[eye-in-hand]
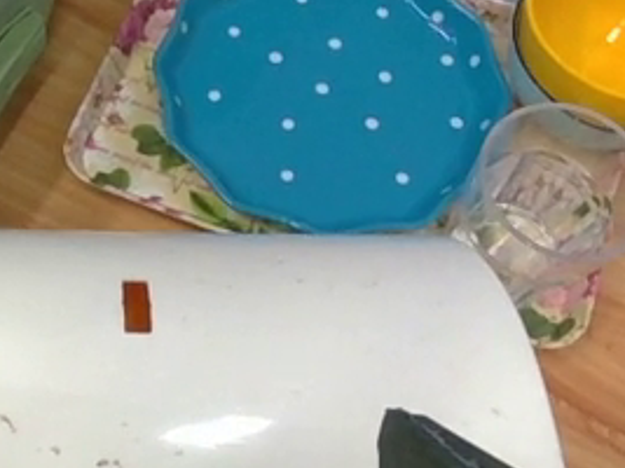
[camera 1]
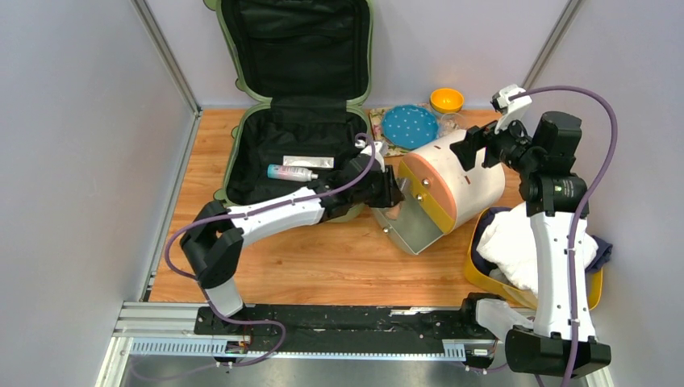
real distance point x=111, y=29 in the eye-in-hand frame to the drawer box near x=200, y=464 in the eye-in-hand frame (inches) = 16.3
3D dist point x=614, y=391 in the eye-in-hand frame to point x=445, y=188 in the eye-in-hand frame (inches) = 5.5
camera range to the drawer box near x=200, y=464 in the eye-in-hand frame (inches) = 9.6
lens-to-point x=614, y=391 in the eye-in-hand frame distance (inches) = 22.0
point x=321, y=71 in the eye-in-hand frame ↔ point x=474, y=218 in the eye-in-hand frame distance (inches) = 5.3
